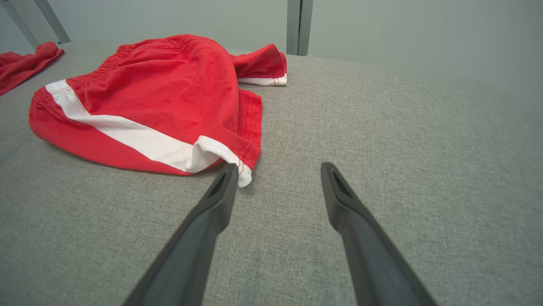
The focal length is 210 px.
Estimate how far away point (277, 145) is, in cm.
21.3
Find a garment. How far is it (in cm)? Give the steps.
Pixel: (157, 114)
Edge pixels: (50, 83), (260, 116)
Size in pixels = √((260 − 50)² + (116 − 83)²) = 213 px
Physical size ≈ 23.5 cm
Distance from the camera = focal length × physical size / size in pixels = 210 × 23.5 / 213 = 23.2 cm
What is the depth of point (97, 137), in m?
0.216
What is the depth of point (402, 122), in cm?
24.1
